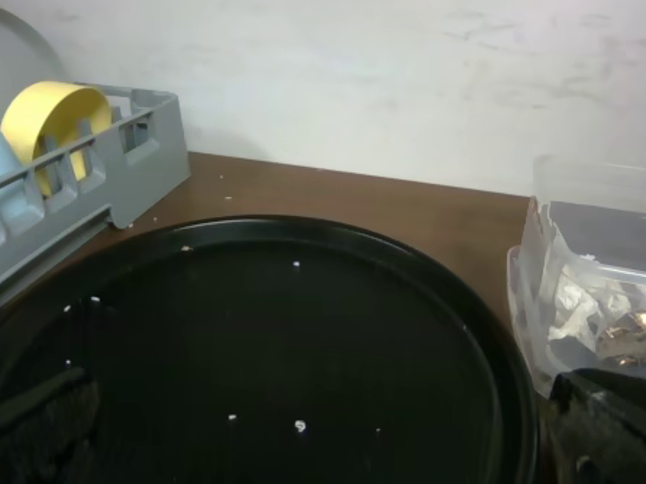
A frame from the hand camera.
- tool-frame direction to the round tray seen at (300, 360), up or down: down
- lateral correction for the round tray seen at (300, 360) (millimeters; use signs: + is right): -15
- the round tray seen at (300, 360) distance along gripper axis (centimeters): 18.7
